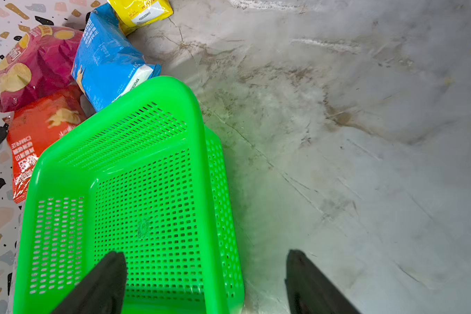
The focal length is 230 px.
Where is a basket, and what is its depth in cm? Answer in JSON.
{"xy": [128, 187], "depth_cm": 38.4}
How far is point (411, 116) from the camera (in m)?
0.187
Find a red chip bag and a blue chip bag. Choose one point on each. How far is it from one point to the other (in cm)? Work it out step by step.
Red chip bag: pixel (32, 72), depth ≈ 46.3 cm
Blue chip bag: pixel (111, 68), depth ≈ 36.0 cm
Difference in the image plane ≈ 19.8 cm
Depth difference = 46.3 − 36.0 = 10.3 cm
Distance = √(difference in the image plane² + depth difference²) = √(19.8² + 10.3²) = 22.3 cm
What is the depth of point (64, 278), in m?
0.381
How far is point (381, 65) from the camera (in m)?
0.206
